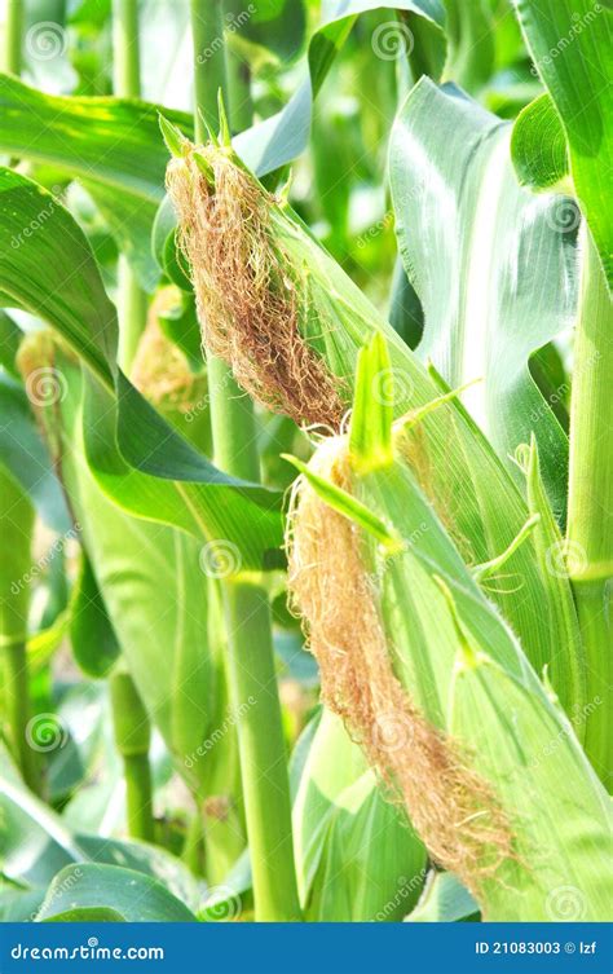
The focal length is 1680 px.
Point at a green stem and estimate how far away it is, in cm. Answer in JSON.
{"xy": [133, 753], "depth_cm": 113.8}
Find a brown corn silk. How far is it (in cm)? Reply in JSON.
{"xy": [378, 690], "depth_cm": 60.6}
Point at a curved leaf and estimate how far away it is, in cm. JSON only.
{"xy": [483, 268], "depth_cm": 81.2}
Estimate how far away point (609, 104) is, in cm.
64.9
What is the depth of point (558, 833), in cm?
60.9
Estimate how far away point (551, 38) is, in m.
0.645
